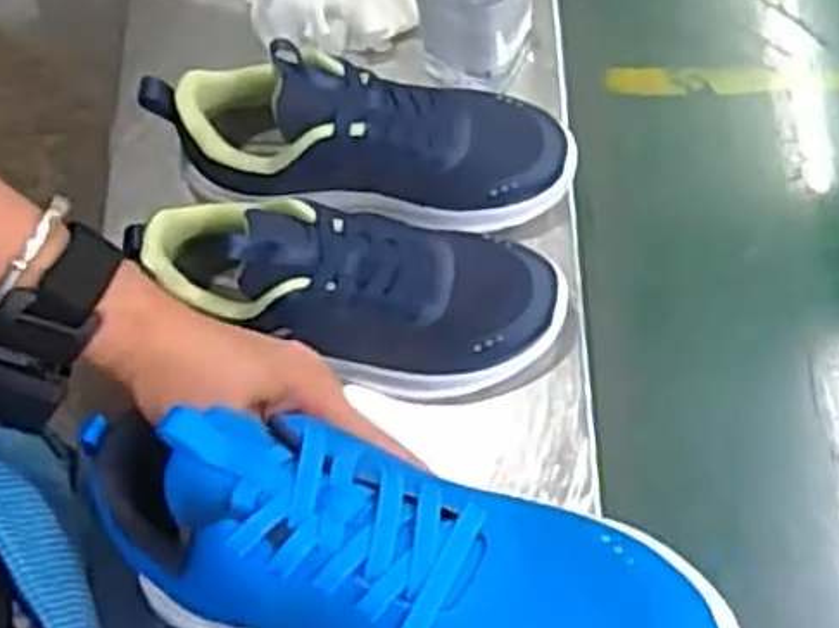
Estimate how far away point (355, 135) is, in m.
0.532
